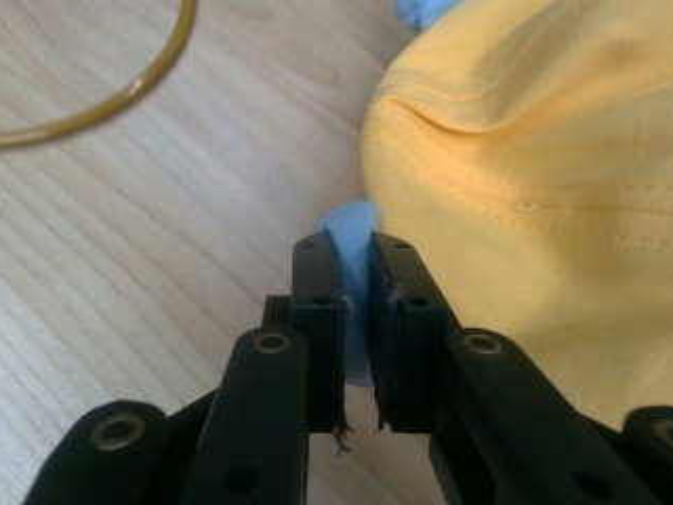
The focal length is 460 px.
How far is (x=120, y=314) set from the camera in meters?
0.148

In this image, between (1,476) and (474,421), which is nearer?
(474,421)

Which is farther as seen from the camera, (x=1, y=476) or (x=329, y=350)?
(x=1, y=476)

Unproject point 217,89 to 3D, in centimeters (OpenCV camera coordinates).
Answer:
(-4.9, -6.7, 18.3)

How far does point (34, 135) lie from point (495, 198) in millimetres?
172

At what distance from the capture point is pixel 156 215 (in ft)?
0.528

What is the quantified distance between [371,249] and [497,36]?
0.390ft

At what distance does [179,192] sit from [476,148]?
115 mm

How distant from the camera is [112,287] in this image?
149mm

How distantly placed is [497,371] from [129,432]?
0.168ft

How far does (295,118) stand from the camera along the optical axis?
0.189 metres

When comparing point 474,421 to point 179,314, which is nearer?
point 474,421

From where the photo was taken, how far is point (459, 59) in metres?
0.179

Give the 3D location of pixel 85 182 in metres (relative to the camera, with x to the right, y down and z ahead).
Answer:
(-0.090, -0.025, 0.157)

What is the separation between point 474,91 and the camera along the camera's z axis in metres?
0.180

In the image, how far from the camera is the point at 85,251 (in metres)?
0.150

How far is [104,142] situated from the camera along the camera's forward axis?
16.4cm
